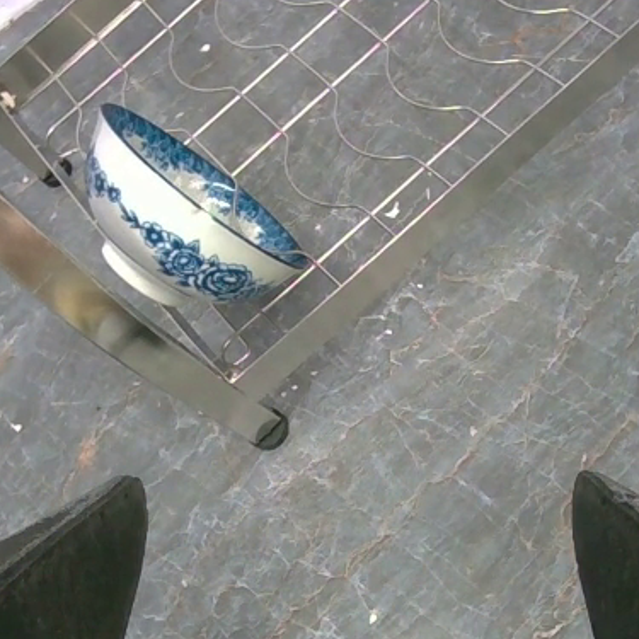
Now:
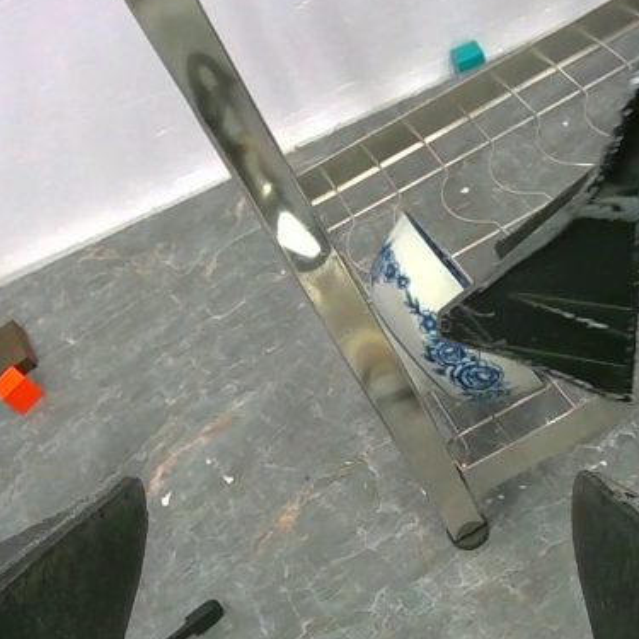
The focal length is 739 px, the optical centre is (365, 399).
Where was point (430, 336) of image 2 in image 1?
[159, 249]
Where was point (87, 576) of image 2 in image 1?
on the gripper
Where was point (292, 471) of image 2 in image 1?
[81, 404]
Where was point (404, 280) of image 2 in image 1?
[115, 191]
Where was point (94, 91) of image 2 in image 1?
out of view
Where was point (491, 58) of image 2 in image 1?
out of view
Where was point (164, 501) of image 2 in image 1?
out of view
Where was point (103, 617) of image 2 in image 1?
on the gripper
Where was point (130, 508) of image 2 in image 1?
on the gripper
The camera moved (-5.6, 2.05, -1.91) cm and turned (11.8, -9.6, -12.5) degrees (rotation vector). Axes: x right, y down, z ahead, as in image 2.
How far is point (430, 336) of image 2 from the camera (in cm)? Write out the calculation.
In image 1: (159, 249)
Lens distortion: small
With the camera's turn undone = (159, 249) rotated by (-11.8, 9.6, 12.5) degrees = (309, 379)
Shift in x = 309 − 430 = -121 px
Pixels from centre = 309 − 365 = -56 px
Depth = (focal length × move right − pixels from centre × move ahead) ÷ shift = (739 × (-5.6) − (-56) × (-1.91)) ÷ (-121) = (-4138.4 − 106.96) ÷ (-121) = -4245.36 ÷ (-121) = 35.1 cm
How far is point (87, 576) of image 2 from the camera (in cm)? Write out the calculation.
In image 1: it moves with the camera, so can't triangulate
Depth by eye ≈ 11.6 cm
